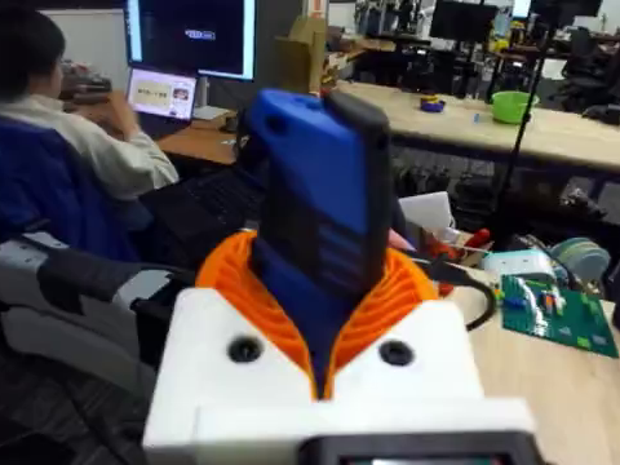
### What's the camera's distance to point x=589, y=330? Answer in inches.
~30.3 inches.

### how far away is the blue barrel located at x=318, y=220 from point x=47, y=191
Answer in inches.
~51.2 inches.

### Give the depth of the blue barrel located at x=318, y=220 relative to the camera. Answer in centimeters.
~15.6 centimeters.

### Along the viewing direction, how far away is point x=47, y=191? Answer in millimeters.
~1246 millimeters.

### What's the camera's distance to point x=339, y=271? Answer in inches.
~6.3 inches.

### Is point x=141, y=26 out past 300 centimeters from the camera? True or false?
False.

